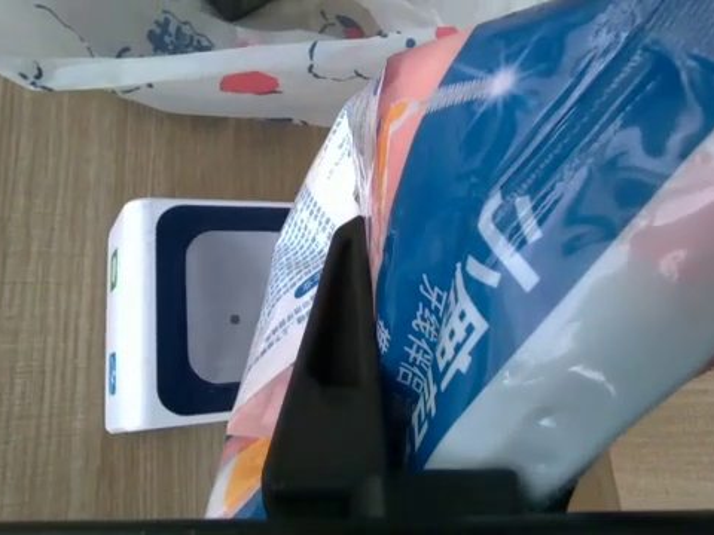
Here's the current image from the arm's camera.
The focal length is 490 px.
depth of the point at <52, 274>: 21 cm
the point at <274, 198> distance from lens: 28 cm
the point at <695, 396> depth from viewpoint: 30 cm
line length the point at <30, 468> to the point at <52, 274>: 8 cm
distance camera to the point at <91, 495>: 19 cm
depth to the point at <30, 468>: 19 cm
